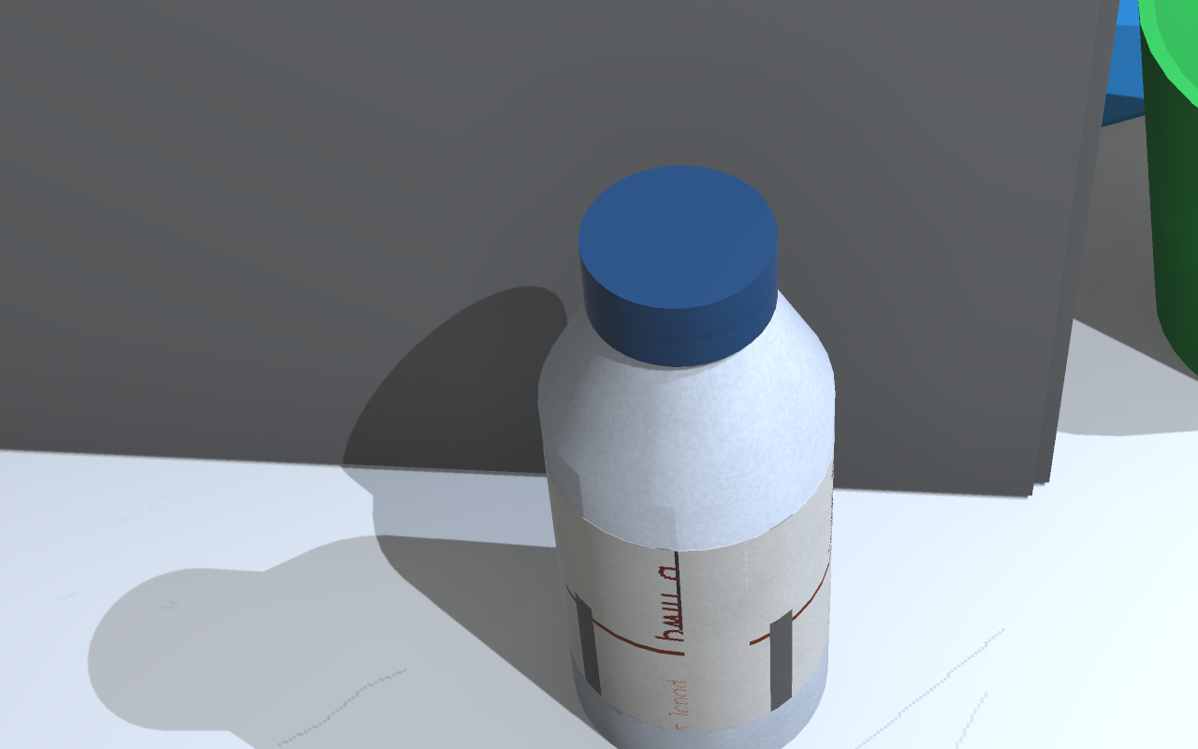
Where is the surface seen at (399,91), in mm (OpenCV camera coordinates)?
(-34, -48, 376)

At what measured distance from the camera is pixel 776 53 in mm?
361

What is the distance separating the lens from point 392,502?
1.482 ft

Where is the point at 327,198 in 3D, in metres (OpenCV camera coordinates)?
(-0.049, -0.032, 0.398)

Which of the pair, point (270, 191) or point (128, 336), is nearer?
point (270, 191)

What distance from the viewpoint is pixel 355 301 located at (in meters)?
0.418

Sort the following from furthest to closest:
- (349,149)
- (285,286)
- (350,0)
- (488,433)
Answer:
(488,433) → (285,286) → (349,149) → (350,0)

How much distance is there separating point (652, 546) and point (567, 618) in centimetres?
4.9

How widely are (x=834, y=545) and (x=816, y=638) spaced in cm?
4.6

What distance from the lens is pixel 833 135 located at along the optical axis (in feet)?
1.223

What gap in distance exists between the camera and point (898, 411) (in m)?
0.426

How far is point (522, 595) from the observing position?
0.435 m

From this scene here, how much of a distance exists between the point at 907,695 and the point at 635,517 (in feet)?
0.298

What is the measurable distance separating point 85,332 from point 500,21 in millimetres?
122

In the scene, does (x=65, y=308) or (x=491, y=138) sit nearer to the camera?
(x=491, y=138)

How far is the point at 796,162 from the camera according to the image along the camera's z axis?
378 mm

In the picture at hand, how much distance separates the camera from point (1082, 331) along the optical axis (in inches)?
18.49
